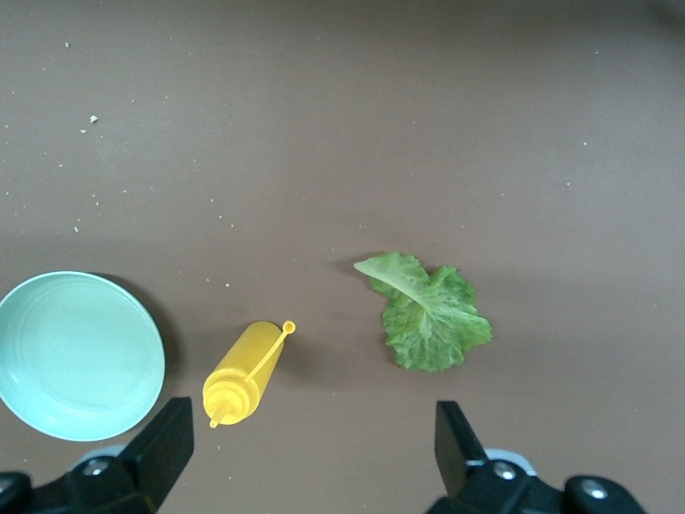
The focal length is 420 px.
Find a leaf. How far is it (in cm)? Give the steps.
Position in the image: (434, 323)
Edges: (405, 255), (452, 366)
Span in the image = √((452 − 405)² + (366 − 255)²) = 121 px
Real span ≈ 13.9 cm
Distance = focal length × real span ÷ span in the image = 420 × 13.9 ÷ 121 = 48.2 cm
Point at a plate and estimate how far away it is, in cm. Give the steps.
Position in the image: (81, 350)
Edges: (82, 272), (82, 440)
Span in the image = 440 − 272 = 168 px
Real span ≈ 19.6 cm
Distance = focal length × real span ÷ span in the image = 420 × 19.6 ÷ 168 = 49.0 cm
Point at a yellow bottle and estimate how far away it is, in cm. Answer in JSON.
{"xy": [233, 388], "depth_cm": 33.0}
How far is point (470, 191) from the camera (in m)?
0.453
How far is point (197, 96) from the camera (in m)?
0.439
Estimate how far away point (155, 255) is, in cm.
46.4
